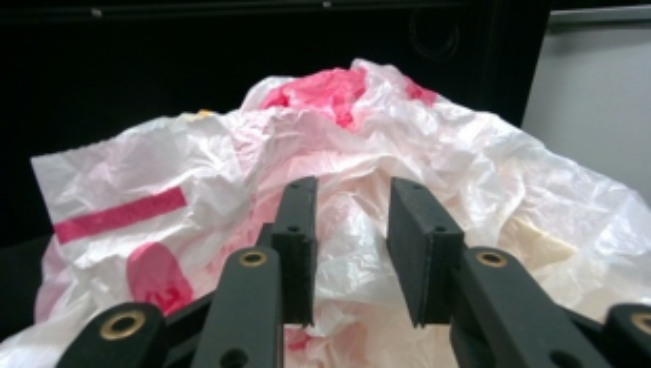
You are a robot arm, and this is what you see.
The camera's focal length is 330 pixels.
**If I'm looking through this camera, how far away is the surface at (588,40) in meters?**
roughly 1.26 meters

